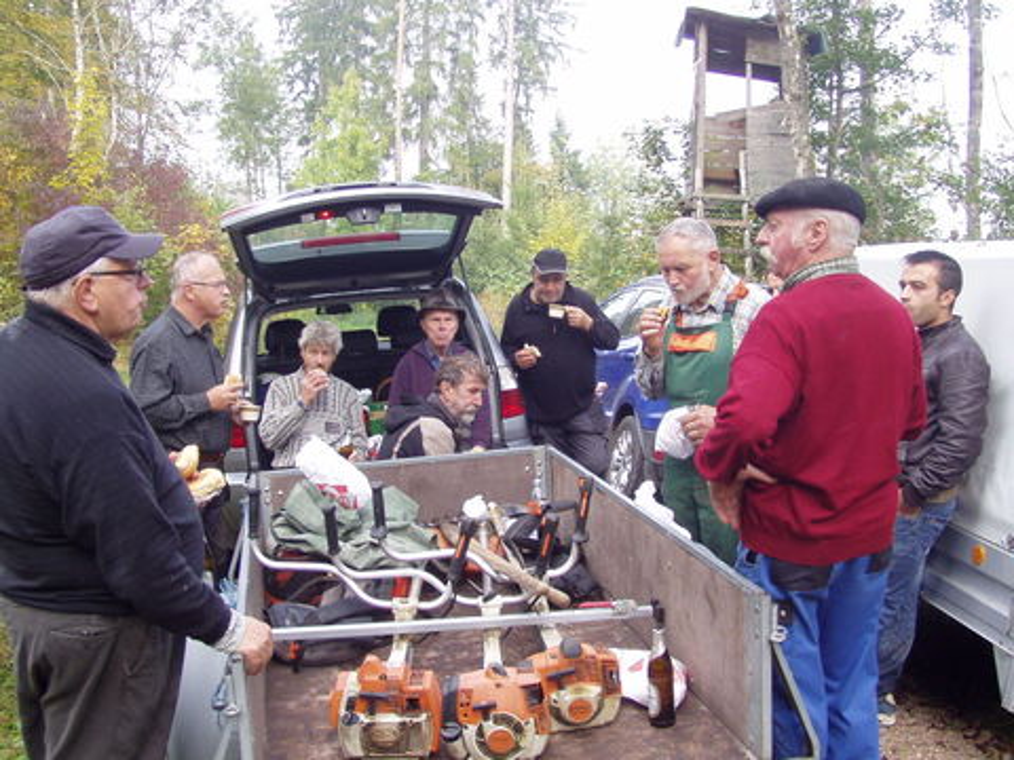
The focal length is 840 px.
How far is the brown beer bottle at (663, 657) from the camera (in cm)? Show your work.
Edges: (655, 600), (663, 728)
Actual size ≈ 36.0 cm
Size in the image = √((663 - 655)² + (728 - 600)²) = 128 px
Depth = focal length × actual size / size in the image = 840 × 36.0 / 128 = 236.2 cm
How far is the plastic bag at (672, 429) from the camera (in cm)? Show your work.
Edges: (678, 407), (678, 459)
Actual size ≈ 21.4 cm
Size in the image = 459 - 407 = 52 px
Depth = focal length × actual size / size in the image = 840 × 21.4 / 52 = 345.7 cm
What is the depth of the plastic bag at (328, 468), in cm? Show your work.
Edges: (299, 448), (370, 501)
Actual size ≈ 35.3 cm
Size in the image = √((370 - 299)² + (501 - 448)²) = 89 px
Depth = focal length × actual size / size in the image = 840 × 35.3 / 89 = 333.2 cm
